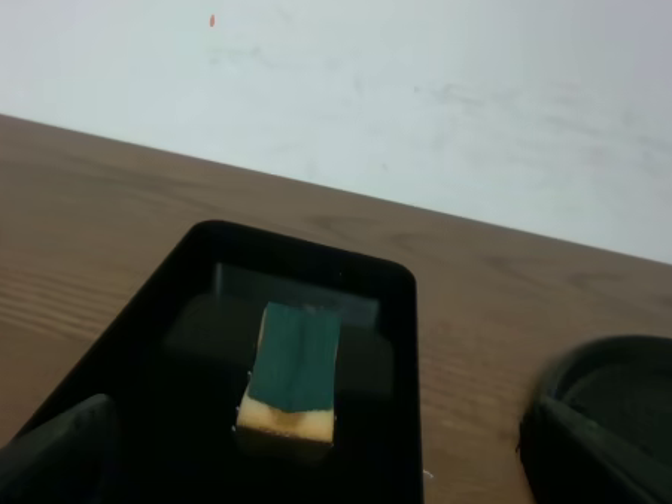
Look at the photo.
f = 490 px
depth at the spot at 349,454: 28.6 centimetres
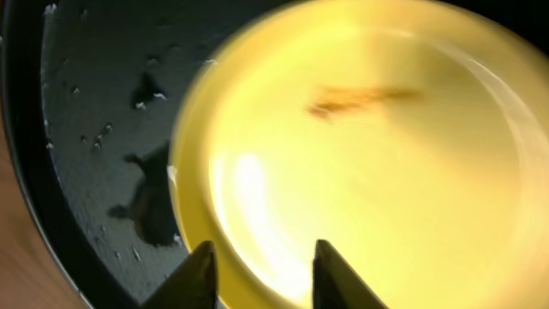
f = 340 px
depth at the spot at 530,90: 14.1 centimetres
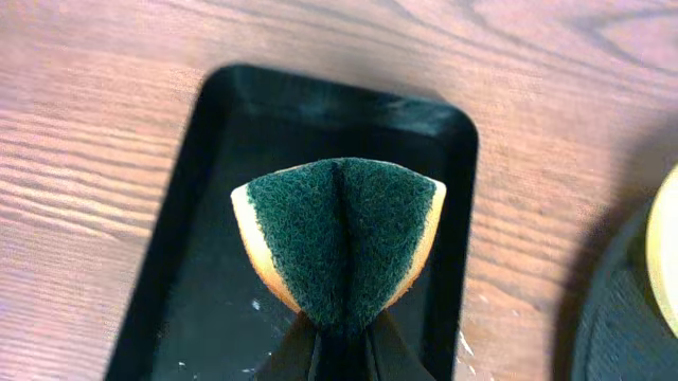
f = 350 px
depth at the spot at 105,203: 24.1 centimetres
